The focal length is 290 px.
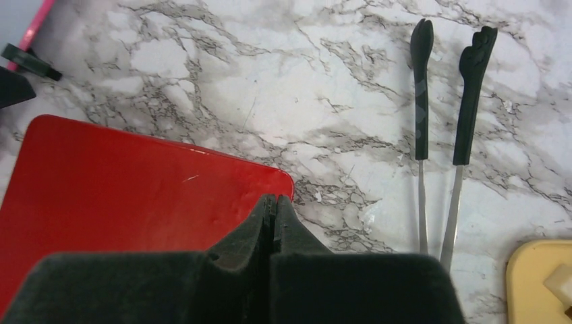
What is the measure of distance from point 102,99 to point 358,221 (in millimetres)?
270

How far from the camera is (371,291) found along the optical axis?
0.031 meters

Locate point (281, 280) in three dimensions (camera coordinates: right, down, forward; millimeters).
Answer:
(-1, 13, 32)

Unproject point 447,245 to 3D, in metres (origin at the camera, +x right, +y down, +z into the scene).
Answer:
(0.147, 0.075, 0.267)

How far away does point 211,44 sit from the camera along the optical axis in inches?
11.24

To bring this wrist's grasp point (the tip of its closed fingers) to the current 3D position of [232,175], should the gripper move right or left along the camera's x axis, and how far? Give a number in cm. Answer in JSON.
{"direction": "left", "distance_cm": 3.3}

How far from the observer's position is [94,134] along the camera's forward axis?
0.207 metres

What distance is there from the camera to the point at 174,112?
0.913 feet

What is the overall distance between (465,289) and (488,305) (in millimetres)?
24

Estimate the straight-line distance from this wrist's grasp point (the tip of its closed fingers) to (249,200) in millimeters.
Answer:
59

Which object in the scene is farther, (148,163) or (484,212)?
(484,212)

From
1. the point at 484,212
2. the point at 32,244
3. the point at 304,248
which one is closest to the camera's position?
the point at 304,248

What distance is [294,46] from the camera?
286mm

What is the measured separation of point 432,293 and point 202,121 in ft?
0.887

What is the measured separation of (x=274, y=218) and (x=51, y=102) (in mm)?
292

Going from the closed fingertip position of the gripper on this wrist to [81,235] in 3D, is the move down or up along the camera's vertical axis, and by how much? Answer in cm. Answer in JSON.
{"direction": "down", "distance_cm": 3.1}

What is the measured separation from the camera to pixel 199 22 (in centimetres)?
28.8

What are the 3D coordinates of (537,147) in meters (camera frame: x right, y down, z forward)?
(0.240, -0.016, 0.278)

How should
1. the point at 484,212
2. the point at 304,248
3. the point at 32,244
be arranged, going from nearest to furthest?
the point at 304,248
the point at 32,244
the point at 484,212

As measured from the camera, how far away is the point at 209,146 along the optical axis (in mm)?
275

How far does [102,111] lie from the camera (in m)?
0.278

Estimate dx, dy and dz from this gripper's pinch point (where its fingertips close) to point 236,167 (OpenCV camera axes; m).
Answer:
(-0.031, -0.016, 0.057)

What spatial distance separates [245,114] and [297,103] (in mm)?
51

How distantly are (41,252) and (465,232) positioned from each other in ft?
1.120

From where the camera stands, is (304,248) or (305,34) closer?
(304,248)

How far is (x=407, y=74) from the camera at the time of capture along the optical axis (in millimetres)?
284

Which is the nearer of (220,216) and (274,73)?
(220,216)
